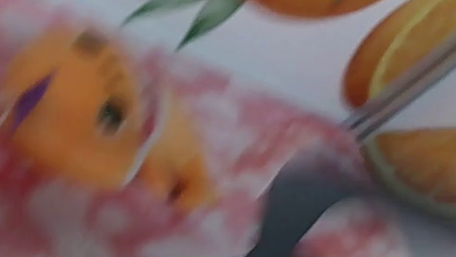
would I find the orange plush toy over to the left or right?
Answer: left
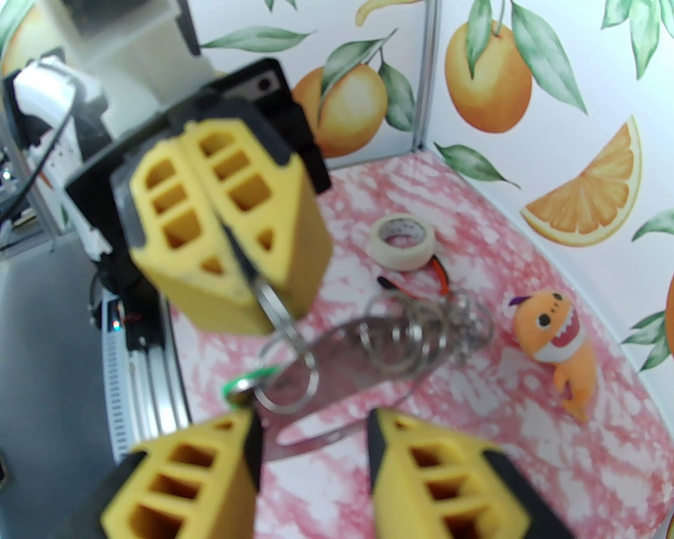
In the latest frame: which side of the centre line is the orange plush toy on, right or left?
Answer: right
